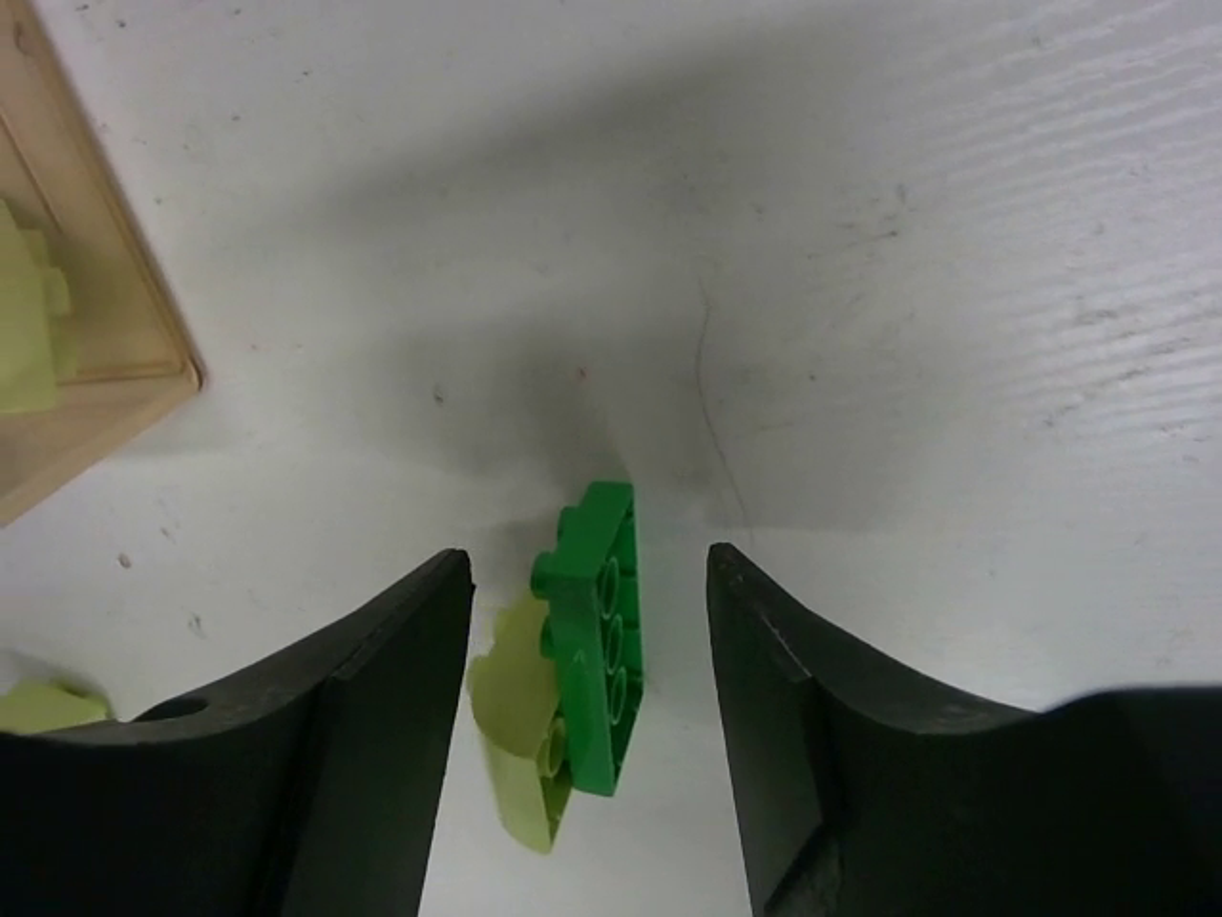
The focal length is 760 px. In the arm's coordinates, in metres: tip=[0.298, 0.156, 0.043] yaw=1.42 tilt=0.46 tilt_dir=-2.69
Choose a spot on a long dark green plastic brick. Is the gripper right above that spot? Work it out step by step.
Long dark green plastic brick: at (583, 577)
Going straight down, the gripper lands at: (588, 561)
Gap right in the picture ≈ 0.004 m
Gap up in the picture ≈ 0.007 m, ignoring height (the point only appears below the landing spot because of the viewpoint)
Picture right, in the arm's axes = (cos(yaw), sin(yaw)) = (cos(1.42), sin(1.42)) = (0.150, 0.989)
Picture up, in the arm's axes = (-sin(yaw), cos(yaw)) = (-0.989, 0.150)
Move = gap right × picture right + gap up × picture up = 0.004 × (0.150, 0.989) + 0.007 × (-0.989, 0.150) = (-0.006, 0.005) m
Target = tip + move = (0.298, 0.156) + (-0.006, 0.005) = (0.292, 0.161) m
Distance to move = √((-0.006)² + 0.005²) = 0.008 m
Lined up (within 0.02 m)? 0.008 < 0.02, so yes
